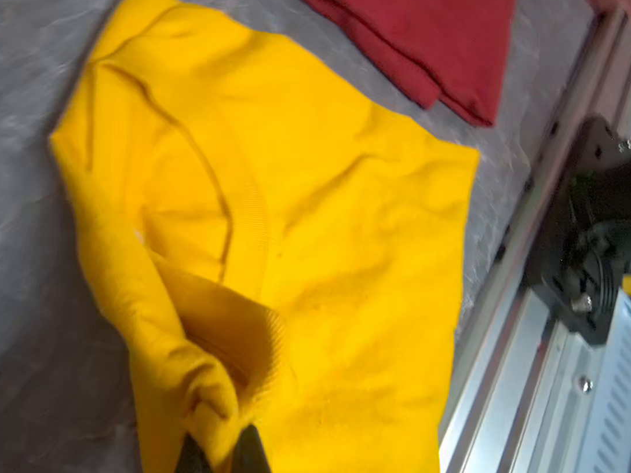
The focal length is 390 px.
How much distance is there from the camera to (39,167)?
0.15 m

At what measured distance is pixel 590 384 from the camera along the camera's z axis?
1.023ft

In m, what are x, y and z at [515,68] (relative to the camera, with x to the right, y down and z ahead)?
(0.166, -0.138, 0.387)

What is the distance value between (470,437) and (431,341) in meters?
0.06

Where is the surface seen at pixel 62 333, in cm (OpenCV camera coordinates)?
(-10.2, 3.7, 14.0)

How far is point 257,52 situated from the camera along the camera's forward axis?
0.697 ft

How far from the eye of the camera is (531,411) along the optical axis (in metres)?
0.28

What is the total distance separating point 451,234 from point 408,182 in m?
0.04

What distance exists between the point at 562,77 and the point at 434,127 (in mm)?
196

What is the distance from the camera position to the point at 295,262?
0.20 m

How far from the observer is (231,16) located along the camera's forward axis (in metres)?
0.23

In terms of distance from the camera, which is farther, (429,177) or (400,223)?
(429,177)

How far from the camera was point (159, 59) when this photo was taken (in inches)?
7.09

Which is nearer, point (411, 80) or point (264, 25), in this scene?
point (264, 25)

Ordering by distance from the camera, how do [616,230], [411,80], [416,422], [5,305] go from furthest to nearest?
[616,230] → [411,80] → [416,422] → [5,305]

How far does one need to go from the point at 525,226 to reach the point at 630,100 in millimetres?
248

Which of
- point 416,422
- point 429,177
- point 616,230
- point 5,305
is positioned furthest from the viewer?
point 616,230

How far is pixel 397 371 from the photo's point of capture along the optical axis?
21.4 centimetres

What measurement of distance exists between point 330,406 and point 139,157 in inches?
5.45

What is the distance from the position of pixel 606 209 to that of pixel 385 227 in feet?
0.62

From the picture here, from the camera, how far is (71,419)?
0.14 metres

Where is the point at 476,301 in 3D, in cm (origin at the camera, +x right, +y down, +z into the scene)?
(9.8, 3.9, 28.4)

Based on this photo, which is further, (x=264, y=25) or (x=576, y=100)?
(x=576, y=100)
